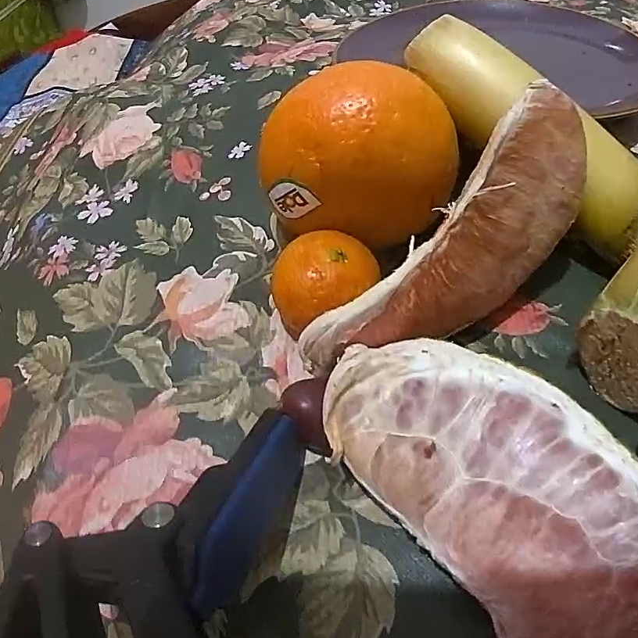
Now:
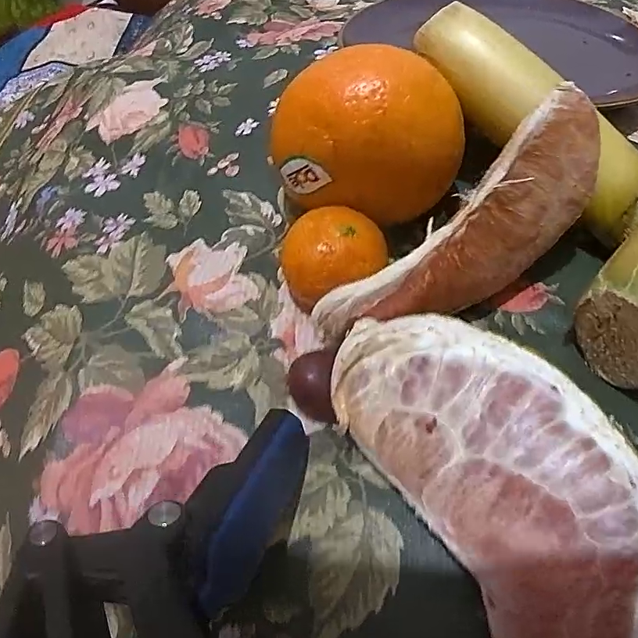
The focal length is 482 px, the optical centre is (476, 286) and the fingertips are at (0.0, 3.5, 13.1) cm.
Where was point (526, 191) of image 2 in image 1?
[507, 196]
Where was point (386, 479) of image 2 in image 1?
[383, 508]
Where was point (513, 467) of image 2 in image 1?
[518, 488]
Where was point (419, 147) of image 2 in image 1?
[410, 163]
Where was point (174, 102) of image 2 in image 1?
[167, 127]
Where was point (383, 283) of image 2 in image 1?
[368, 305]
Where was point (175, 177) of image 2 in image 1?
[167, 202]
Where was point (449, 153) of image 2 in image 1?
[442, 169]
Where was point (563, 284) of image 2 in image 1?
[565, 304]
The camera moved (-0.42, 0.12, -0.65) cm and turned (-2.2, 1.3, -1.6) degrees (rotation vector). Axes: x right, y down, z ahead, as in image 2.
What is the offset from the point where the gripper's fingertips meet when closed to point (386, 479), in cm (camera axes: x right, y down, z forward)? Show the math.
Match in image 1: (383, 508)
Lens distortion: too large to triangulate
Depth ≈ 11.2 cm
Right of the camera ≈ -2.2 cm
Down from the camera ≈ 4.8 cm
From the fingertips = (right, down, depth) - fingertips = (-2.2, 4.8, 11.2) - (0.0, 3.5, 13.1) = (-2.2, 1.3, -1.9) cm
If I closed now, would that point be between the fingertips? maybe
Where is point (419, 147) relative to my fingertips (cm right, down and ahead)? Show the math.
Match in image 1: (410, 163)
Lens distortion: small
Without the rotation = (410, 163) rotated by (2.2, -1.3, 1.6) degrees = (402, 141)
Disparity in x = 402 - 419 = -17 px
Pixels from centre = 402 - 476 = -74 px
Depth = (focal length × move right - pixels from centre × move ahead) / disparity = (482 × (-0.42) - (-74) × (-0.65)) / (-17) = (-202.44 - 48.1) / (-17) = -250.54 / (-17) = 14.7 cm
Right of the camera ≈ -1.8 cm
Down from the camera ≈ -4.4 cm
From the fingertips = (right, down, depth) - fingertips = (-1.8, -4.4, 14.7) - (0.0, 3.5, 13.1) = (-1.8, -7.9, 1.6) cm
If I closed now, would that point be between the fingertips? no
